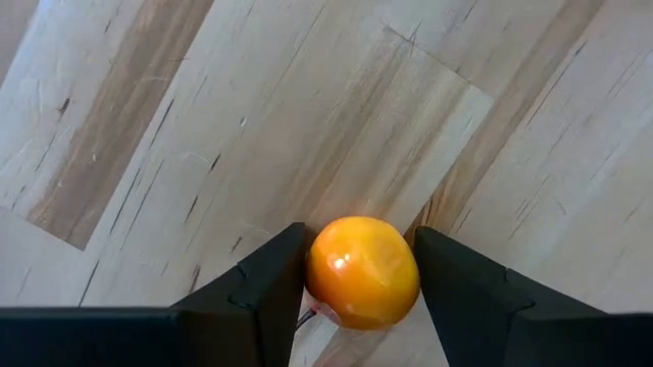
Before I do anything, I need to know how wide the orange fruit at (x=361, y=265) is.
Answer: roughly 2.7 cm
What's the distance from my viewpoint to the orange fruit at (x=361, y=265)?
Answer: roughly 7.7 cm
